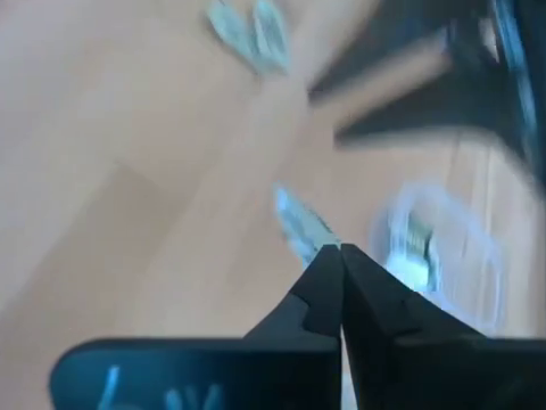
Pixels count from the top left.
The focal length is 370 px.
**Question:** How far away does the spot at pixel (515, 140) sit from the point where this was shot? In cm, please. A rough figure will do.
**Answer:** 15 centimetres

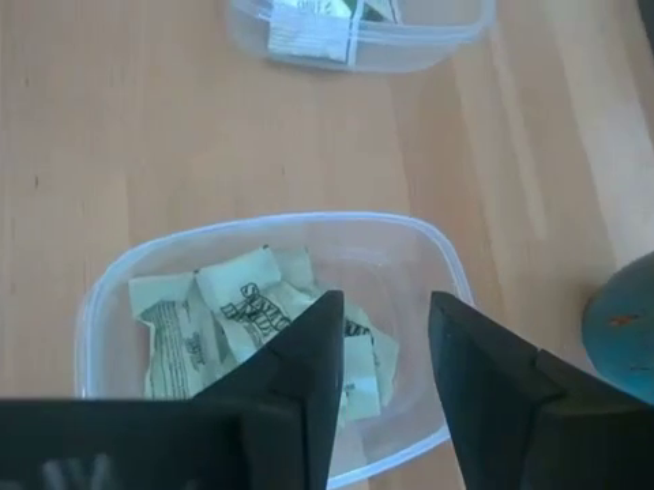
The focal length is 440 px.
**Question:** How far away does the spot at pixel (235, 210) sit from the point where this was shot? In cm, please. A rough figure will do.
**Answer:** 21 centimetres

